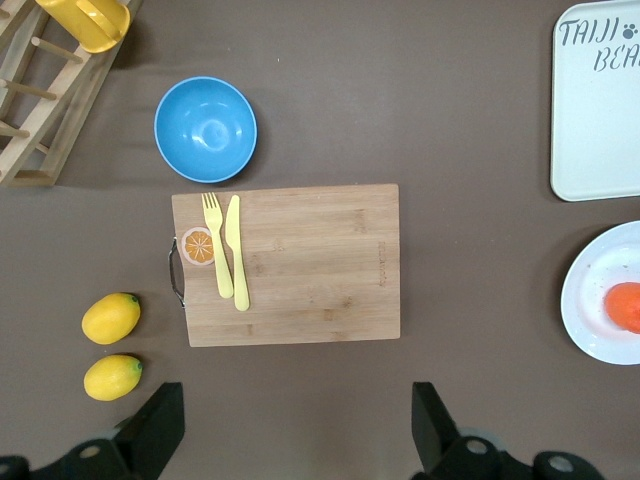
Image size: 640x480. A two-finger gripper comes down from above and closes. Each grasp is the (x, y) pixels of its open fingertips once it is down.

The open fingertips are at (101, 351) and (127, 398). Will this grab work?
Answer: Yes

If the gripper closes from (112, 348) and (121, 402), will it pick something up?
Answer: Yes

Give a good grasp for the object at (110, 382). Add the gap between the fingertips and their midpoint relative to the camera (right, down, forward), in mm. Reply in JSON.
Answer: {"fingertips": [[93, 355], [136, 394]], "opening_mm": 88, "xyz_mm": [-320, 201, 591]}

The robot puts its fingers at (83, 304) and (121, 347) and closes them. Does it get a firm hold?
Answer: Yes

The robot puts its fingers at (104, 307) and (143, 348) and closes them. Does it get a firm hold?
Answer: No

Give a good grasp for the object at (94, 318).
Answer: [[96, 293], [132, 339]]

